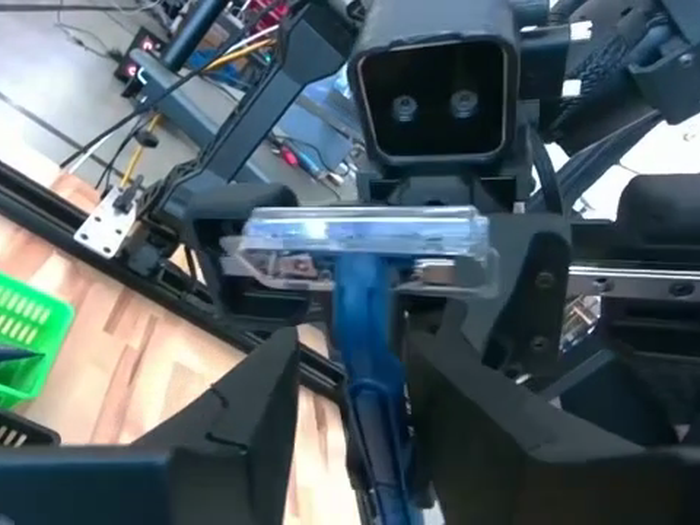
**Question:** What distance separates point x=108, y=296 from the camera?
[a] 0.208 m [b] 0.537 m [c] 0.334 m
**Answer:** b

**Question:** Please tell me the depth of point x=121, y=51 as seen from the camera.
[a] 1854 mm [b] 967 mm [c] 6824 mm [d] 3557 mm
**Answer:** d

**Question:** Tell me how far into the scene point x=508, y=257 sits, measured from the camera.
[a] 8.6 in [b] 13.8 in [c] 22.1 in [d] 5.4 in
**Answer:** d

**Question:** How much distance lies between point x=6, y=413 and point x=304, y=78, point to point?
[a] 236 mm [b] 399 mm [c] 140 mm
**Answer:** b

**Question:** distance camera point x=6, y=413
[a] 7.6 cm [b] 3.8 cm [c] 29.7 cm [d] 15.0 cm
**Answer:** c

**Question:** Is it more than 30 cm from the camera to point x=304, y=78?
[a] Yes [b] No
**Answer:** a

